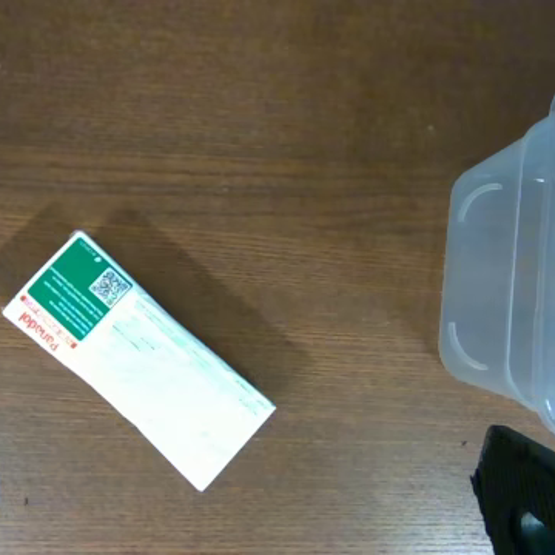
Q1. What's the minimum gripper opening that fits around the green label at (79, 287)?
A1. Side to side, the width of the green label at (79, 287) is about 33 mm.

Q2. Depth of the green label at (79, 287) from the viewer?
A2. The estimated depth of the green label at (79, 287) from the camera is 222 mm.

